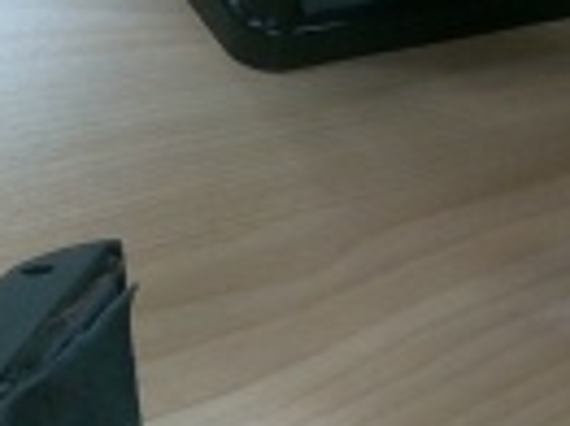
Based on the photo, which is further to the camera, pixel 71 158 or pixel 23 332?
pixel 71 158

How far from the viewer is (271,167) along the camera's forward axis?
0.809 feet

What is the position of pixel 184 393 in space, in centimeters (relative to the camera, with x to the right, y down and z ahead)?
(-2.0, 3.7, 19.4)

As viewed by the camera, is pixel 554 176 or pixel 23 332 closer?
pixel 23 332

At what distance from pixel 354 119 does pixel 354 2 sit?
0.132 feet

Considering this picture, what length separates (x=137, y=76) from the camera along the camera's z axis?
264 millimetres

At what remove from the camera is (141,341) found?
7.94 inches

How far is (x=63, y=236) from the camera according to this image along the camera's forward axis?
0.219 meters

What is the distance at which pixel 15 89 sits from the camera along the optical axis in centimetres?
25.2

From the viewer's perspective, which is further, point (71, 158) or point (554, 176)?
point (554, 176)

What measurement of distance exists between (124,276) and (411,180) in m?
0.158

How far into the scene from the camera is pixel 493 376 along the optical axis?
0.682 feet

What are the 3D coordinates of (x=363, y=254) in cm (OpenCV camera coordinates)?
(1.9, 1.0, 22.9)

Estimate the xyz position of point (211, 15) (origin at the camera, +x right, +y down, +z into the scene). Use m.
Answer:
(-0.020, -0.055, 0.281)

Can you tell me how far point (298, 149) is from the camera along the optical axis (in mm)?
253

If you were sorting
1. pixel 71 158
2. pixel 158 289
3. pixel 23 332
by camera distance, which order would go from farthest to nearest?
pixel 71 158
pixel 158 289
pixel 23 332

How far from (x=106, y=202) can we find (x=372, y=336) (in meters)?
0.070

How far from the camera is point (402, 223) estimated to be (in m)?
0.239

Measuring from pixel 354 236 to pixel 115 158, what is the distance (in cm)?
6.2

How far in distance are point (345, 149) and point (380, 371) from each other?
0.073m

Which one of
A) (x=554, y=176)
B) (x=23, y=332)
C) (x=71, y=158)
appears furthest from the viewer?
(x=554, y=176)

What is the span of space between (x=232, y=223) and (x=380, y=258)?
36mm

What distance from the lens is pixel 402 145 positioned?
26.1 cm
